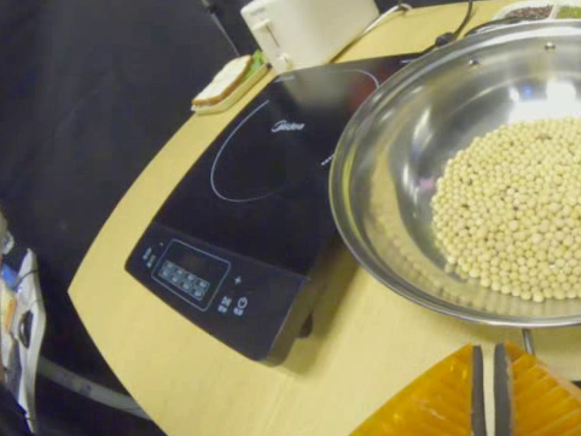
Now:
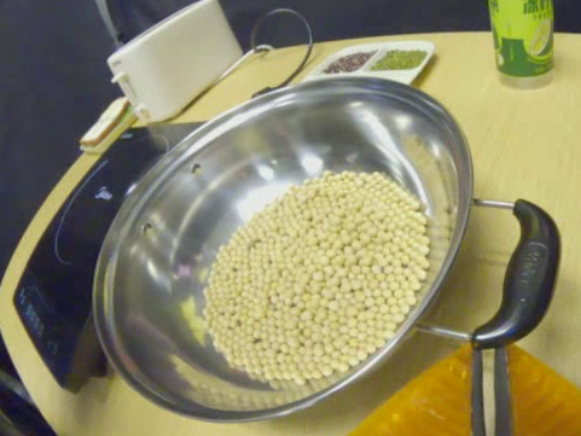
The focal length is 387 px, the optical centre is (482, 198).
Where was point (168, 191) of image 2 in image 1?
[425, 105]
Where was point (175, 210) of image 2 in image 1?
[436, 124]
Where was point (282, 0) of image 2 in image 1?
out of view
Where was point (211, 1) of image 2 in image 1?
out of view
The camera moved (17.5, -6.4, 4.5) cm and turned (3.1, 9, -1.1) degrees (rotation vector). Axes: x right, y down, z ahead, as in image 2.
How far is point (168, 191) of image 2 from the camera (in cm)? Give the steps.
In image 1: (425, 105)
Lens distortion: too large to triangulate
Depth by eye ≈ 25.0 cm
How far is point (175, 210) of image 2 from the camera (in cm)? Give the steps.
In image 1: (436, 124)
Lens distortion: too large to triangulate
Depth by eye ≈ 25.2 cm
